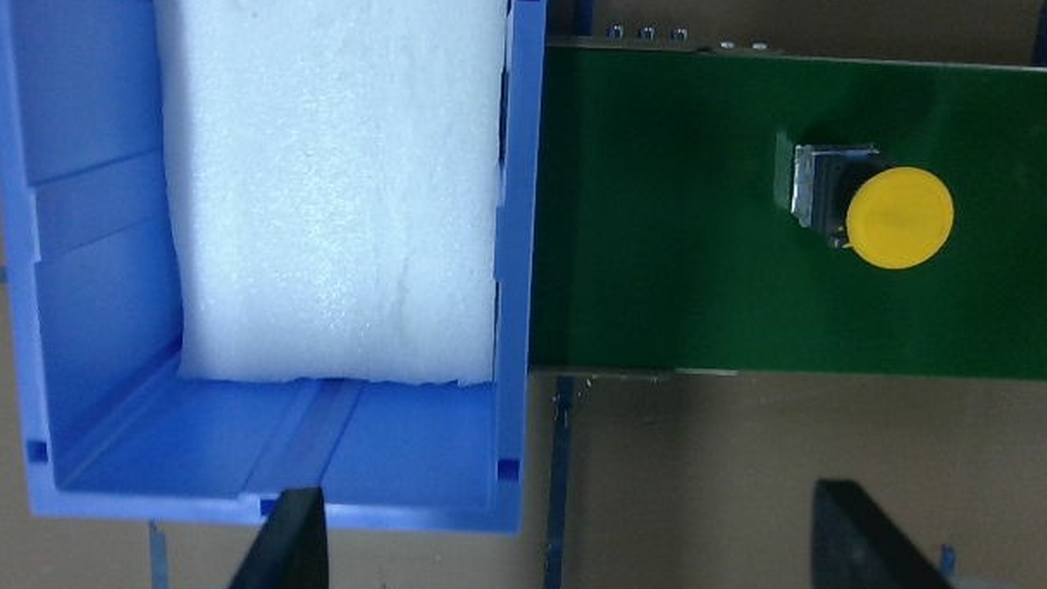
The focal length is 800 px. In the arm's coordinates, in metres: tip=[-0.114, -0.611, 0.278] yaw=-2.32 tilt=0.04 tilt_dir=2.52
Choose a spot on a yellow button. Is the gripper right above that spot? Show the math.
Yellow button: pixel (903, 209)
Spot straight below the gripper: (533, 306)
Offset right in the picture ≈ 0.137 m
Offset up in the picture ≈ 0.037 m
Picture right, in the arm's axes = (cos(yaw), sin(yaw)) = (cos(-2.32), sin(-2.32)) = (-0.681, -0.732)
Picture up, in the arm's axes = (-sin(yaw), cos(yaw)) = (0.732, -0.681)
Move = offset right × picture right + offset up × picture up = 0.137 × (-0.681, -0.732) + 0.037 × (0.732, -0.681) = (-0.066, -0.125) m
Target = tip + move = (-0.114, -0.611) + (-0.066, -0.125) = (-0.180, -0.736) m
Length of the move = √((-0.066)² + (-0.125)²) = 0.141 m
Lined up (within 0.02 m)? 0.141 ≥ 0.02, so no
